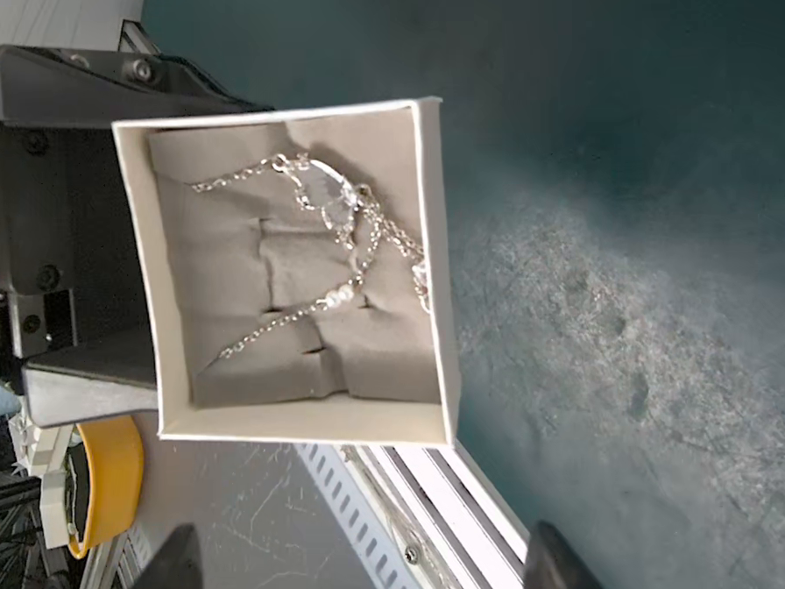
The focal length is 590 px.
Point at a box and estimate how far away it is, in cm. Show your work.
Pixel: (336, 419)
Endpoints: (146, 294), (448, 271)
Size in the image = √((448 - 146)² + (294 - 271)²) = 303 px
Real size ≈ 7.4 cm
Depth = focal length × real size / size in the image = 590 × 7.4 / 303 = 14.4 cm
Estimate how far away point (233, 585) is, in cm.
54.4
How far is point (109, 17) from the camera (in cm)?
67.1
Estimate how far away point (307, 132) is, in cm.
13.8
